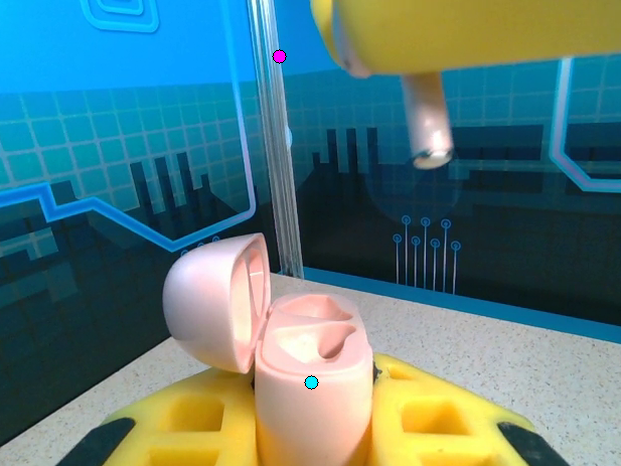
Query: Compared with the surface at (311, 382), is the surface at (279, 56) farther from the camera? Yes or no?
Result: yes
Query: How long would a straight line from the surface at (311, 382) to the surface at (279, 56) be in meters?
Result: approximately 0.801 metres
